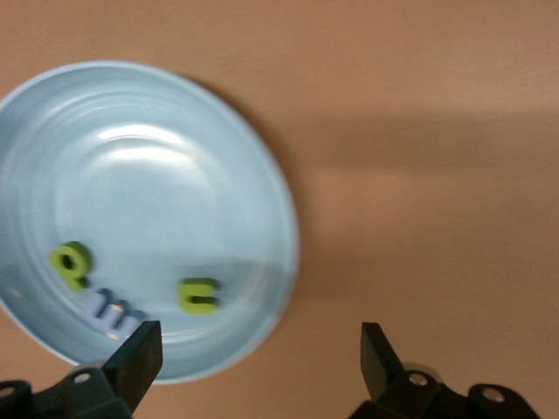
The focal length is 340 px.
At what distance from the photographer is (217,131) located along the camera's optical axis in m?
0.193

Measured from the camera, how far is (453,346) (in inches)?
9.08

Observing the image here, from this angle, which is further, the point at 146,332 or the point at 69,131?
the point at 69,131

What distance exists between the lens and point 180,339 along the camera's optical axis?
9.19 inches

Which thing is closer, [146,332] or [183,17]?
[146,332]

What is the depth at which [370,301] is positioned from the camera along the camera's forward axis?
0.740 feet

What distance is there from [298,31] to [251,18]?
27mm

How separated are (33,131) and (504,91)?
271 mm

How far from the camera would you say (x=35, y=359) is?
0.258m

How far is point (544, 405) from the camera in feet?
0.784

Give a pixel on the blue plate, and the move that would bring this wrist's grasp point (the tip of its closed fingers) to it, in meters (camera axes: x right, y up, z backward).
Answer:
(157, 175), offset (-0.066, 0.086, -0.044)

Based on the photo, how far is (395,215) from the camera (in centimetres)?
20.9

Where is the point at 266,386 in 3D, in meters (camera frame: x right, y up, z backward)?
(-0.011, -0.129, -0.250)

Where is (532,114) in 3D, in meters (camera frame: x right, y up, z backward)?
(0.140, 0.055, -0.188)

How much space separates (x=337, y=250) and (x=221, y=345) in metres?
0.099

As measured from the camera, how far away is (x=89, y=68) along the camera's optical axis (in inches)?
6.76

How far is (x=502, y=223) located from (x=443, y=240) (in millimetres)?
36

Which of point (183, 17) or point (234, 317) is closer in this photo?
point (183, 17)
